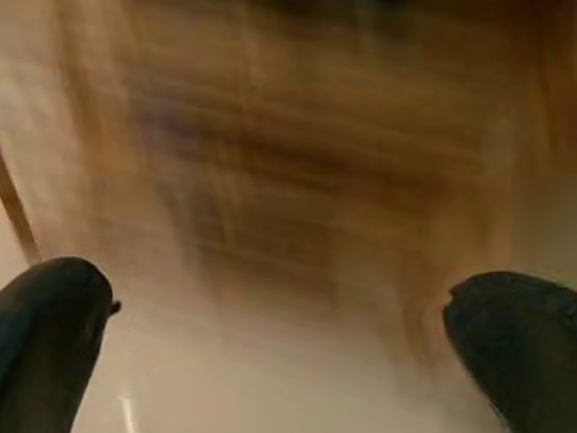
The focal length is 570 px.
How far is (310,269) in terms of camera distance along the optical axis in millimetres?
905

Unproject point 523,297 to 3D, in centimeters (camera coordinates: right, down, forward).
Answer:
(3.4, 1.2, 8.4)

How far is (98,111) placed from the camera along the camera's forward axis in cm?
75.2

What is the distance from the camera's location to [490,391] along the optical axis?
0.095m

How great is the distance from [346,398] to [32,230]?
1.798 ft

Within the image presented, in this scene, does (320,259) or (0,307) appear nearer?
(0,307)

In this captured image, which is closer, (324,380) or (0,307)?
(0,307)

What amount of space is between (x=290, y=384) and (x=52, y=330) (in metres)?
0.794

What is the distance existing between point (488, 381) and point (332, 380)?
2.567 ft

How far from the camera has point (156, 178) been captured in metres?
0.827

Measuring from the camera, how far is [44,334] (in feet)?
0.235

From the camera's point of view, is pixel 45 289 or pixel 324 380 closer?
pixel 45 289

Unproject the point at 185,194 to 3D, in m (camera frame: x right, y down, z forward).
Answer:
(-0.155, -0.033, 0.841)

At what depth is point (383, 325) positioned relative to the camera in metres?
0.896

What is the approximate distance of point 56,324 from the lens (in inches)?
2.98

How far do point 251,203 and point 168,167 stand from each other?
13.1cm

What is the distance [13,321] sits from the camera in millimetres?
68

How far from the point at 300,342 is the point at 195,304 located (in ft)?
0.562

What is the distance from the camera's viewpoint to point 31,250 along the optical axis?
2.828 feet

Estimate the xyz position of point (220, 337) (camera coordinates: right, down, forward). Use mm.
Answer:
(-103, 182, 846)

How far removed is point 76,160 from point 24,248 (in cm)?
18.1
